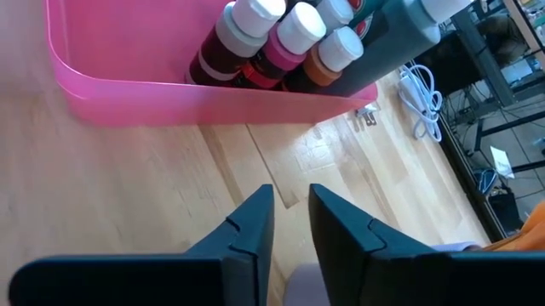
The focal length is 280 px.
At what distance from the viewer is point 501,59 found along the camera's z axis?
2352mm

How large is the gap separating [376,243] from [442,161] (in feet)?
1.554

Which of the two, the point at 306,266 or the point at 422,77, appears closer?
the point at 306,266

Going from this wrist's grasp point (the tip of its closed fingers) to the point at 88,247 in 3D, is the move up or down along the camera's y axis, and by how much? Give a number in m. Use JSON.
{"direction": "down", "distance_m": 0.036}

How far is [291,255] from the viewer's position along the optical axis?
0.231 m

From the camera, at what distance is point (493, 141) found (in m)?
2.978

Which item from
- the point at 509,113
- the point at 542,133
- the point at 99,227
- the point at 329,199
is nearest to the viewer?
the point at 329,199

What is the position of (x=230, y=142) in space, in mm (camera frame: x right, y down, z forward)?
(-34, -8, 234)

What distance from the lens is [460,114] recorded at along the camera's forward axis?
2.790 meters

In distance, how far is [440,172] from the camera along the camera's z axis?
44.0 cm

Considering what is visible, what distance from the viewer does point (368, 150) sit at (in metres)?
0.345

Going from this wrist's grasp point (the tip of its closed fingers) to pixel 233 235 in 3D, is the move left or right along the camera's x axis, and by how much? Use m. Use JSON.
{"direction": "left", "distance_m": 0.019}

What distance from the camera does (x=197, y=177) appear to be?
20.7 centimetres

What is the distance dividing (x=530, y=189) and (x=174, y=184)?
4.120 meters

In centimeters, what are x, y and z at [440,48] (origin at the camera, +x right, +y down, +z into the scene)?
(145.8, -88.9, 235.5)

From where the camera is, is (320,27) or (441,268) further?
(320,27)

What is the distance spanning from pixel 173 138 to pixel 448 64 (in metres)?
2.777

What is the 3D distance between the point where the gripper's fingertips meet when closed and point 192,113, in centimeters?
11.5

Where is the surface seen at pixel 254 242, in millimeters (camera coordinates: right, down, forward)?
(-4, 21, 62)

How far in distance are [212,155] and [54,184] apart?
0.101 m

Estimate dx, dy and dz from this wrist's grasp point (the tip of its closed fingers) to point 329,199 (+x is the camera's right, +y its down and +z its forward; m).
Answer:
(0.008, -0.003, -0.021)

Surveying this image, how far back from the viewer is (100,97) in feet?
0.450

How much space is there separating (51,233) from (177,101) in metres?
0.099

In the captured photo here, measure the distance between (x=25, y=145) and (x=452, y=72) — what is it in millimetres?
2859

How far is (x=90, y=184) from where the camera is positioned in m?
0.167

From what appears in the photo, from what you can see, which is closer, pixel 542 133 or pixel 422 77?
pixel 422 77

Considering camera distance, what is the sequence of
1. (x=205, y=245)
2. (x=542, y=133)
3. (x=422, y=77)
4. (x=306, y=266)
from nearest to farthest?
1. (x=205, y=245)
2. (x=306, y=266)
3. (x=422, y=77)
4. (x=542, y=133)
